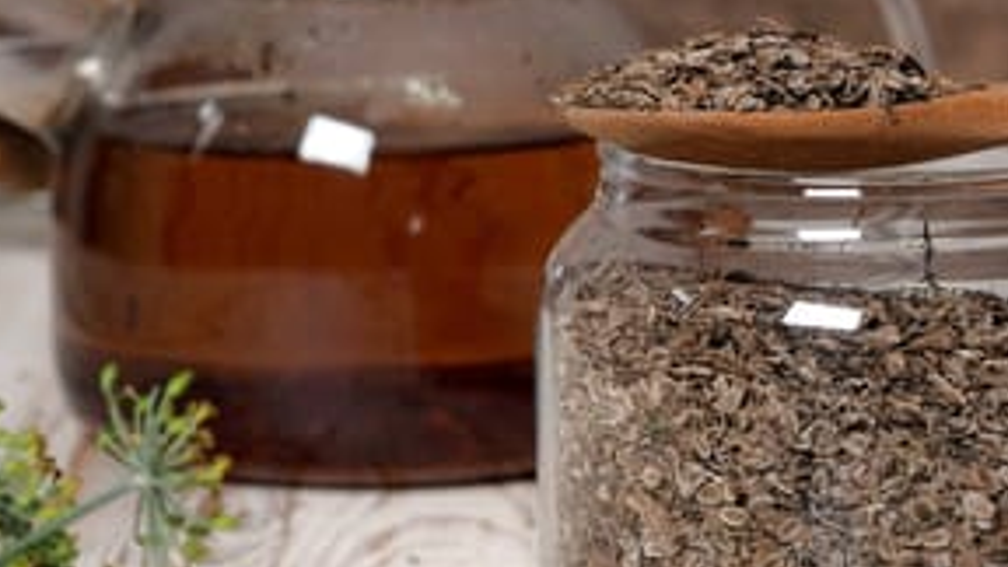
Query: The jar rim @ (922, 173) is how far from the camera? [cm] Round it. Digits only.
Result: 78
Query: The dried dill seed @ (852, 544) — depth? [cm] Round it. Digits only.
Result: 75
